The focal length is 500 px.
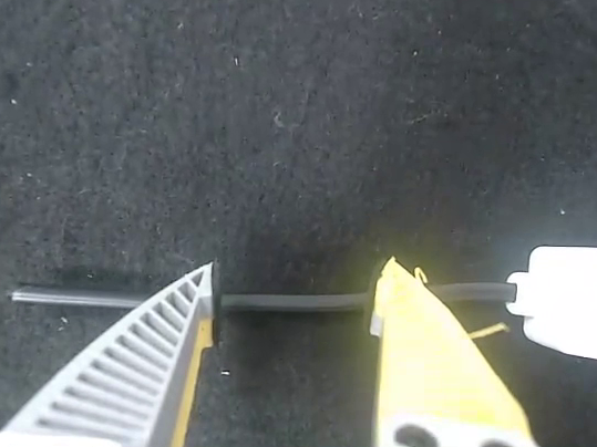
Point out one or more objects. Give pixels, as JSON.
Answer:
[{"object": "dark cable", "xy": [294, 301]}]

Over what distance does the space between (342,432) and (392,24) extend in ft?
0.386

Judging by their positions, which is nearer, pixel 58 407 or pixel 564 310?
pixel 58 407

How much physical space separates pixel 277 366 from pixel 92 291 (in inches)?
2.17

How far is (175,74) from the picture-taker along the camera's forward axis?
14.1 cm

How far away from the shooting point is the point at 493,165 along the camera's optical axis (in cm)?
15.1

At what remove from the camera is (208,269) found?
0.119 meters

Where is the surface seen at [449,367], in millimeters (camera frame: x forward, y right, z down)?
(91, 26, 25)

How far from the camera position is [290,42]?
0.476 ft

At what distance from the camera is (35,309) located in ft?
0.441

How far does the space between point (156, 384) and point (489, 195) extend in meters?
0.109

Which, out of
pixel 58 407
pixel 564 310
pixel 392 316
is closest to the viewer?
pixel 58 407

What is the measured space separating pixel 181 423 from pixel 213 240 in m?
0.058

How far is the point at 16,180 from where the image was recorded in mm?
135

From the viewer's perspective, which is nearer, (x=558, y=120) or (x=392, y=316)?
(x=392, y=316)

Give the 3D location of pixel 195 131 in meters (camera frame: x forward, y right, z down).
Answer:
(0.141, -0.029, -0.026)

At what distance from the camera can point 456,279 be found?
0.486 feet

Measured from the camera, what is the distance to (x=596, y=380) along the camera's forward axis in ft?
0.498
